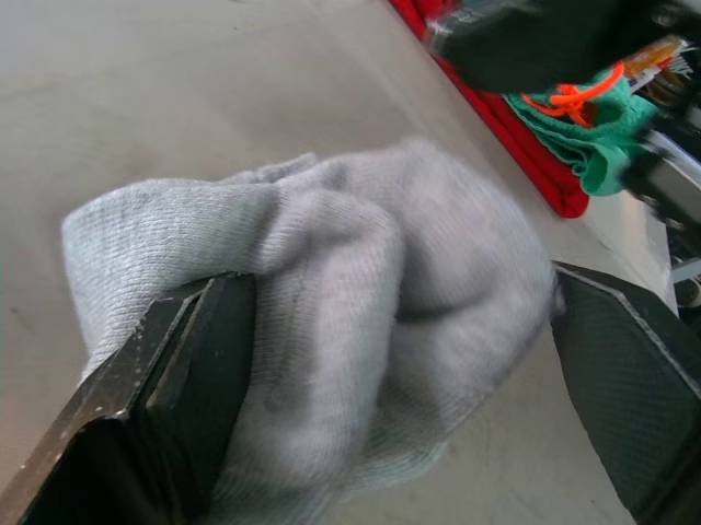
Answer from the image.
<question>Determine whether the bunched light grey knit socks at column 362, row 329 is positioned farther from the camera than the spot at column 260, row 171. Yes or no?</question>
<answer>no</answer>
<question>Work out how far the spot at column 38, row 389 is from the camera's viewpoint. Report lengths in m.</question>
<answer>The spot at column 38, row 389 has a depth from the camera of 0.075 metres.</answer>
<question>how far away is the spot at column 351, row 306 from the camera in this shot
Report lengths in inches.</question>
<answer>The spot at column 351, row 306 lies at roughly 3.4 inches from the camera.</answer>
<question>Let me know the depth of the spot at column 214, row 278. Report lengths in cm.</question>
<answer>In this image, the depth of the spot at column 214, row 278 is roughly 8.6 centimetres.</answer>
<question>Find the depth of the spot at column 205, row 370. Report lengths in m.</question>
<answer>In camera coordinates, the spot at column 205, row 370 has a depth of 0.069 metres.</answer>
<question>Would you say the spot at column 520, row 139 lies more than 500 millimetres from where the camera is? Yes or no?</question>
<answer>no</answer>
